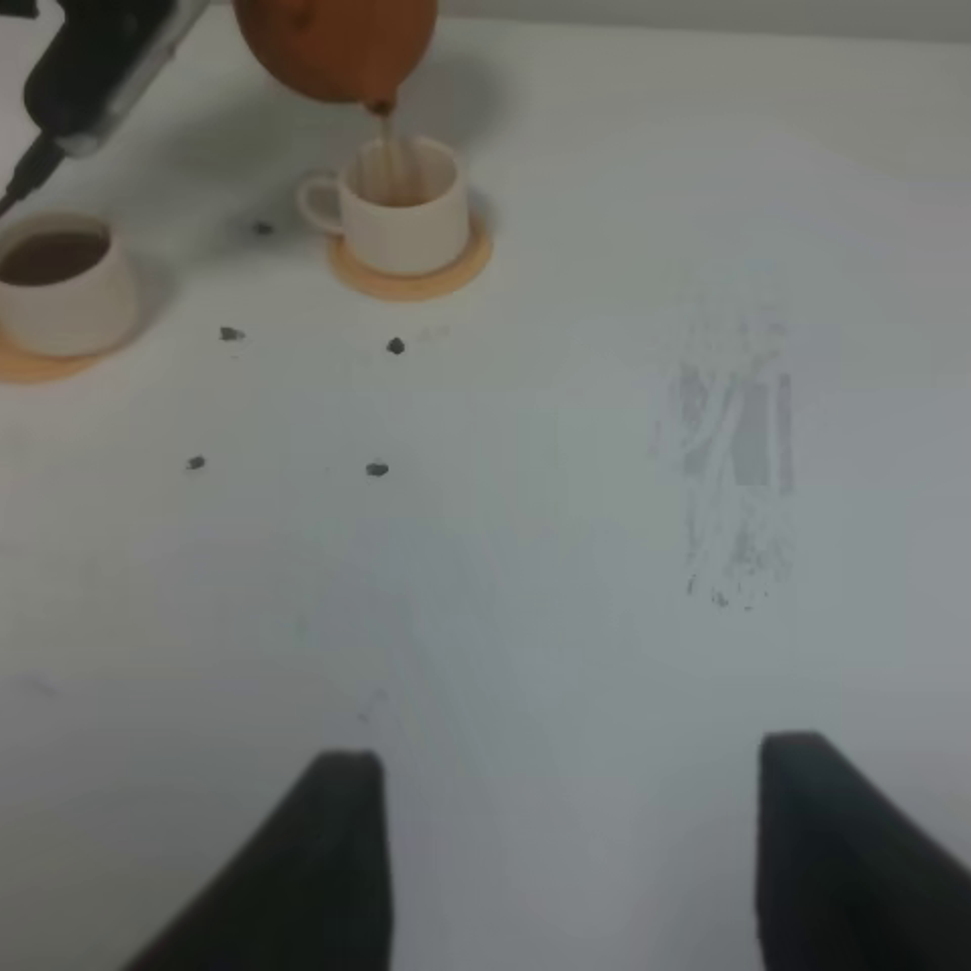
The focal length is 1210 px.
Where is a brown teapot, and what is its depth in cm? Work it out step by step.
Pixel: (326, 49)
Opposite edges: (257, 56), (421, 56)
Span in pixels = 421 - 257 = 164 px
Actual span ~ 6.2 cm
Depth = focal length * actual span / span in pixels = 1210 * 6.2 / 164 = 45.7 cm
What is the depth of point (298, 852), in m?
0.10
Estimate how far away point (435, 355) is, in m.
0.51
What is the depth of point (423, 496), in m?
0.45
